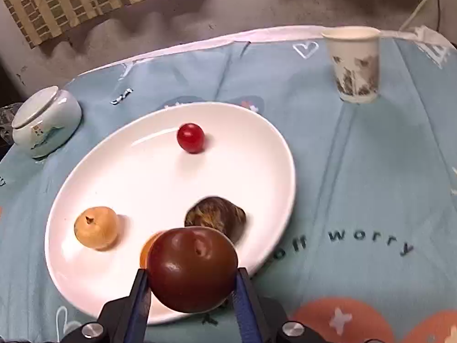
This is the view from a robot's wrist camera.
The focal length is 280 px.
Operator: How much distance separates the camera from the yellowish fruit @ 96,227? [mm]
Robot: 250 millimeters
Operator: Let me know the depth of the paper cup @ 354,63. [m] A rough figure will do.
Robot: 0.24 meters
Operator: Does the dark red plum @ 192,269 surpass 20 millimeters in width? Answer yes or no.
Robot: Yes
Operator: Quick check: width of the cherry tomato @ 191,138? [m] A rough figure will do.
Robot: 0.03 meters
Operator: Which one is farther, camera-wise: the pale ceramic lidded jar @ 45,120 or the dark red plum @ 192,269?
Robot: The pale ceramic lidded jar
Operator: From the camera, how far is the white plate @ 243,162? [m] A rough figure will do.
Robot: 0.27 meters
